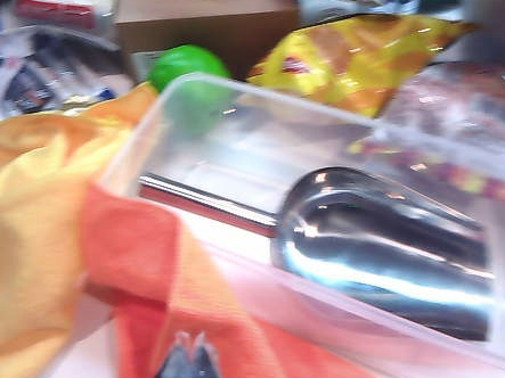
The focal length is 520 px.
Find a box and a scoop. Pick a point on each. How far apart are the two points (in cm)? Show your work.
Box: pixel (242, 22), depth ≈ 48.4 cm
Scoop: pixel (360, 235), depth ≈ 38.2 cm
Offset across the image ≈ 20.2 cm
Depth offset = 48.4 − 38.2 = 10.2 cm
Straight-line distance = √(offset across the image² + depth offset²) = √(20.2² + 10.2²) = 22.6 cm
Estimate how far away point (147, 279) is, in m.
0.328
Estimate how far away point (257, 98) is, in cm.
41.1
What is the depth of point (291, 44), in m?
0.448
